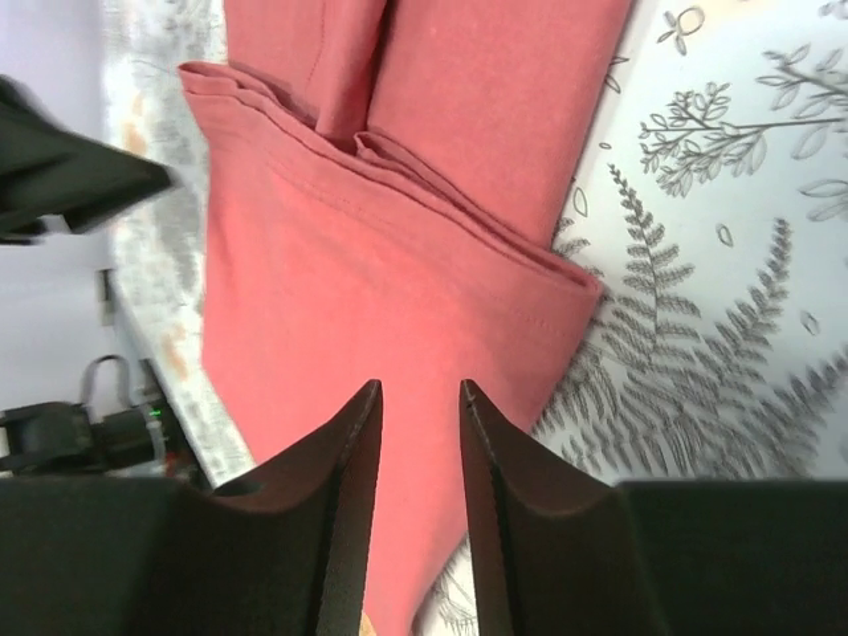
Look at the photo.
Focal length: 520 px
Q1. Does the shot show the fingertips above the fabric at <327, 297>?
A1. No

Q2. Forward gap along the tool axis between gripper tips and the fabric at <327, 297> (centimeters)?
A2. Roughly 7.8 centimeters

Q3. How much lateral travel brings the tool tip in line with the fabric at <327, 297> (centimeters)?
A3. Left 4.2 centimeters

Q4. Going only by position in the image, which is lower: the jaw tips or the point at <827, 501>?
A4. The point at <827, 501>

